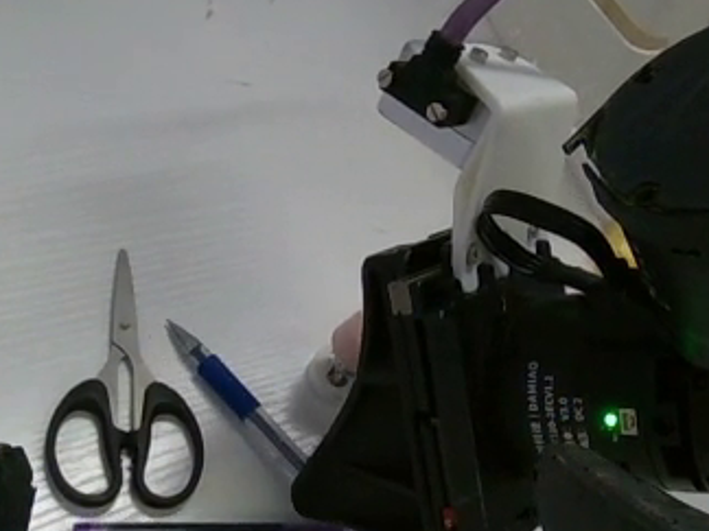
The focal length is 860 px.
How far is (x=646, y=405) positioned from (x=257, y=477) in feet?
0.543

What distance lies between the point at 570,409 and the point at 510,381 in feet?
0.062

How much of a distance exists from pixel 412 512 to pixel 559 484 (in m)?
0.139

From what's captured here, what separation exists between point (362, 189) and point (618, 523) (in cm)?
34.0

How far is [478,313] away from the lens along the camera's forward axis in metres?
0.239

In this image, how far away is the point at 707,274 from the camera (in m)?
0.162

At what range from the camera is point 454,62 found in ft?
0.796

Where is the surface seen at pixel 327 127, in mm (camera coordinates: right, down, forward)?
(-15, -71, 458)

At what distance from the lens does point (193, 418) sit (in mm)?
326

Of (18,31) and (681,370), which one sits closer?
(681,370)

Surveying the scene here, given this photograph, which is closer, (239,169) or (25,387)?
(25,387)

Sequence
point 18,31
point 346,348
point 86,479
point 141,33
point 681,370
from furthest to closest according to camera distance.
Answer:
point 141,33 → point 18,31 → point 346,348 → point 86,479 → point 681,370

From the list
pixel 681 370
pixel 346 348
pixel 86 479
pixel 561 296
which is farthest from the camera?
pixel 346 348

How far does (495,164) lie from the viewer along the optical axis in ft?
0.779

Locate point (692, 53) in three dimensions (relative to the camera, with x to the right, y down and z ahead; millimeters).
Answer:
(65, -41, 174)

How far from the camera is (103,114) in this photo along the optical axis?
0.404 metres

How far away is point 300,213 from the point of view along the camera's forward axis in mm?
416

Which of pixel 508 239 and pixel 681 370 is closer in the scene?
pixel 681 370

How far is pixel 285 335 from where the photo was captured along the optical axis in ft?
1.218

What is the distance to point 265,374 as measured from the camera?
0.355 meters

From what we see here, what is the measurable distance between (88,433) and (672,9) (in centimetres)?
32.4

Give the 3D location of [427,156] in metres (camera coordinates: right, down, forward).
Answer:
(0.039, -0.058, 0.476)
